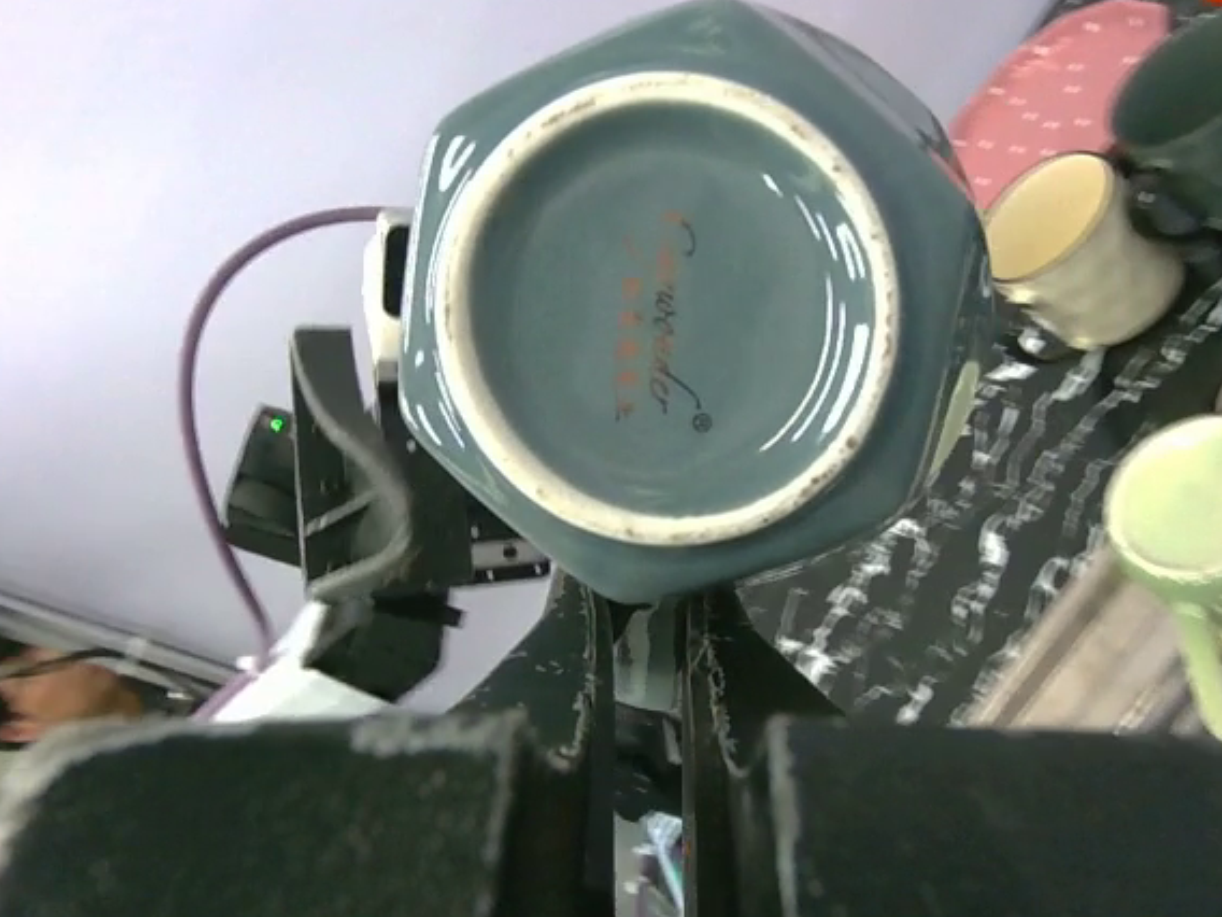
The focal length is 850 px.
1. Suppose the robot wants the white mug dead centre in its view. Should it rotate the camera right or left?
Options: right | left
right
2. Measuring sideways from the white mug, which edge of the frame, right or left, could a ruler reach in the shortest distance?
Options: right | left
right
